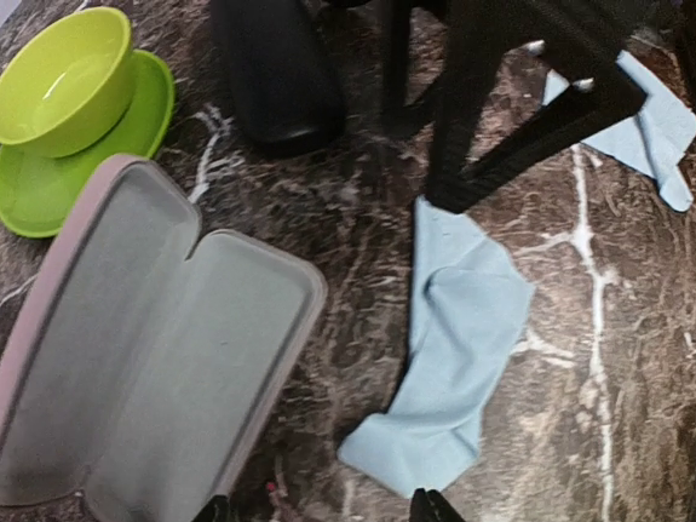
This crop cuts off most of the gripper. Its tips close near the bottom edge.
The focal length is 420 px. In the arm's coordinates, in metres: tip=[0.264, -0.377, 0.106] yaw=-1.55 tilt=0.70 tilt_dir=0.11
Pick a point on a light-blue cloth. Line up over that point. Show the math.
Light-blue cloth: pixel (470, 302)
Going straight down, the gripper lands at: (340, 464)
Gap right in the image ≈ 0.064 m
Gap up in the image ≈ 0.073 m
Image right, in the arm's axes = (cos(yaw), sin(yaw)) = (cos(-1.55), sin(-1.55)) = (0.021, -1.000)
Image up, in the arm's axes = (-sin(yaw), cos(yaw)) = (1.000, 0.021)
Move = gap right × image right + gap up × image up = 0.064 × (0.021, -1.000) + 0.073 × (1.000, 0.021) = (0.074, -0.062) m
Target = tip + move = (0.264, -0.377) + (0.074, -0.062) = (0.338, -0.439) m
Distance to move = √(0.074² + (-0.062)²) = 0.097 m
Already lined up (within 0.02 m)? 0.097 ≥ 0.02, so no
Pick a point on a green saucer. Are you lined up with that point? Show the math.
Green saucer: pixel (38, 188)
Going straight down, the gripper lands at: (340, 464)
Gap right in the image ≈ -0.198 m
Gap up in the image ≈ 0.161 m
Image right, in the arm's axes = (cos(yaw), sin(yaw)) = (cos(-1.55), sin(-1.55)) = (0.021, -1.000)
Image up, in the arm's axes = (-sin(yaw), cos(yaw)) = (1.000, 0.021)
Move = gap right × image right + gap up × image up = -0.198 × (0.021, -1.000) + 0.161 × (1.000, 0.021) = (0.157, 0.201) m
Target = tip + move = (0.264, -0.377) + (0.157, 0.201) = (0.421, -0.176) m
Distance to move = √(0.157² + 0.201²) = 0.255 m
Lined up (within 0.02 m)? 0.255 ≥ 0.02, so no
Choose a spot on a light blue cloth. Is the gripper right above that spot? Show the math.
Light blue cloth: pixel (650, 142)
Going straight down, the gripper lands at: (340, 464)
Gap right in the image ≈ 0.215 m
Gap up in the image ≈ 0.175 m
Image right, in the arm's axes = (cos(yaw), sin(yaw)) = (cos(-1.55), sin(-1.55)) = (0.021, -1.000)
Image up, in the arm's axes = (-sin(yaw), cos(yaw)) = (1.000, 0.021)
Move = gap right × image right + gap up × image up = 0.215 × (0.021, -1.000) + 0.175 × (1.000, 0.021) = (0.180, -0.211) m
Target = tip + move = (0.264, -0.377) + (0.180, -0.211) = (0.444, -0.588) m
Distance to move = √(0.180² + (-0.211)²) = 0.277 m
Lined up (within 0.02 m)? 0.277 ≥ 0.02, so no
